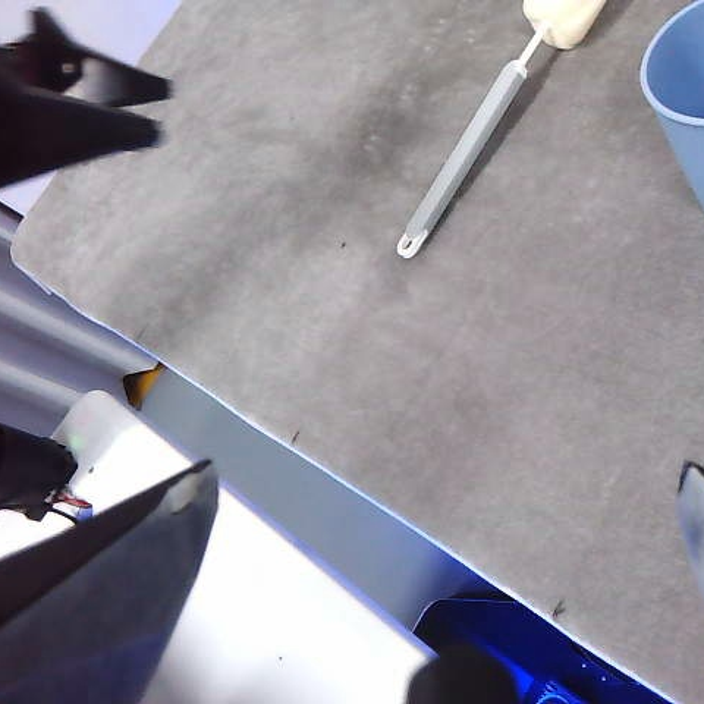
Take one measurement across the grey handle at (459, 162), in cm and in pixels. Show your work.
Actual size ≈ 16.6 cm
Edge pixels: (402, 256), (520, 63)
Size in pixels = √((520 − 402)² + (256 − 63)²) = 226 px
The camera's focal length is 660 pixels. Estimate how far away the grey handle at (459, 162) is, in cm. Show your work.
Depth = focal length × actual size / size in pixels = 660 × 16.6 / 226 = 48.5 cm
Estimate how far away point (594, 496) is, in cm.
35.7
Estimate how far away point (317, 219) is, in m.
0.551
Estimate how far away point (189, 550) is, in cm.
11.6
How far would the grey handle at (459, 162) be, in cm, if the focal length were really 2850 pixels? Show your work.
Depth = focal length × actual size / size in pixels = 2850 × 16.6 / 226 = 209.3 cm
